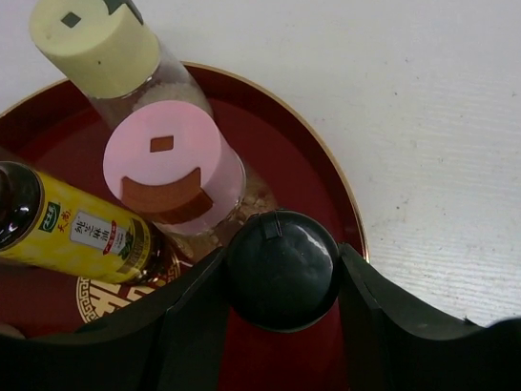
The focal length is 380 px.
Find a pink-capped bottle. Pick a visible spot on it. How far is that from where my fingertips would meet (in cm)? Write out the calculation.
Where the fingertips would meet: at (283, 254), depth ≈ 14.9 cm
Pink-capped bottle: at (173, 168), depth ≈ 13.8 cm
Forward = object depth - fingertip depth = 13.8 - 14.9 = -1.1 cm
Right of the fingertips ≈ -4.1 cm
Down from the fingertips ≈ -3.3 cm
Total distance = √(forward² + right² + down²) = √((-1.1)² + (-4.1)² + (-3.3)²) = 5.4 cm
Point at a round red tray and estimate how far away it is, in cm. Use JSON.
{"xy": [282, 380], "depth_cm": 21.2}
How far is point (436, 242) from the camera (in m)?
0.230
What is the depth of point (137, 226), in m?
0.216
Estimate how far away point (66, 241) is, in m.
0.162
